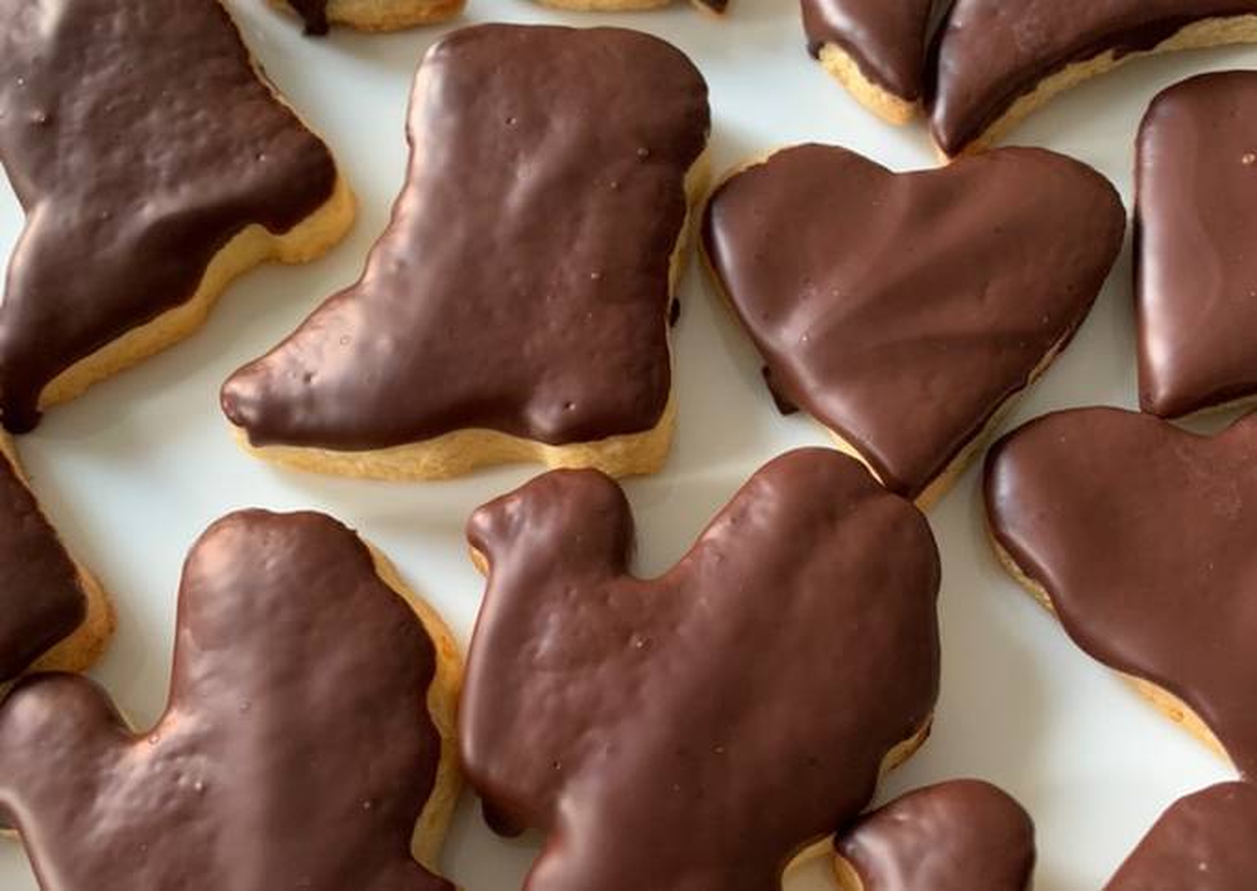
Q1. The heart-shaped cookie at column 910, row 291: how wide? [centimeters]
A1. 4.5 centimeters or so.

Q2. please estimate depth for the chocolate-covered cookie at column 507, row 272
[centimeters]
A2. I'd say 30.0 centimeters.

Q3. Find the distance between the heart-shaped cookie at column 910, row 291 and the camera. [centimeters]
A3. About 30.2 centimeters from the camera.

